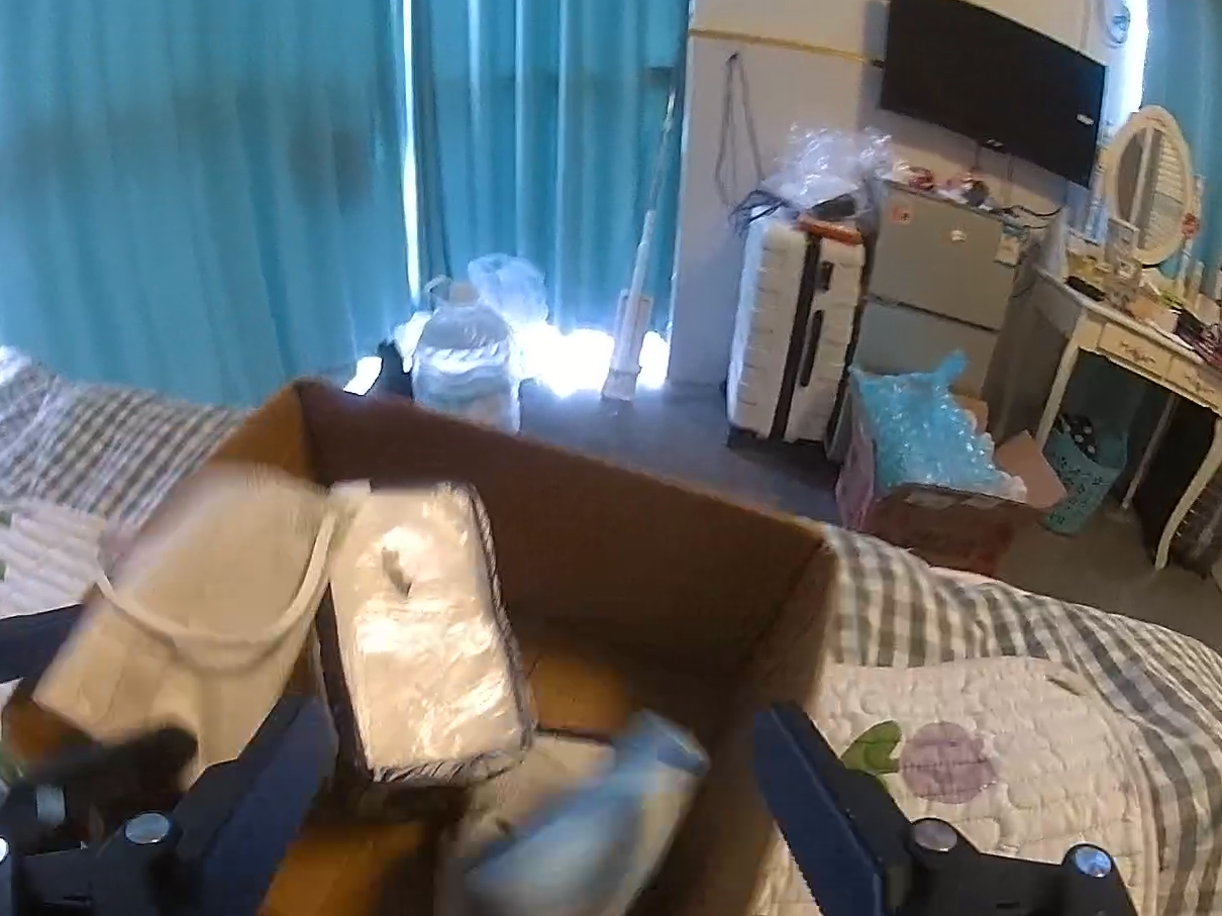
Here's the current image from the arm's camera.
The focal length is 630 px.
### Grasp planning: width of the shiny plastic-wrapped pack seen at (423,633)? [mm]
48 millimeters

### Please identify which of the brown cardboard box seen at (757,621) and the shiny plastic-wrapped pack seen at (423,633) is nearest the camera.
the shiny plastic-wrapped pack

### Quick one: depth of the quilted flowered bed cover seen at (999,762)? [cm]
19.9 centimeters

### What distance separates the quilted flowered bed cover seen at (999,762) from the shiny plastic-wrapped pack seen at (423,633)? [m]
0.240 meters

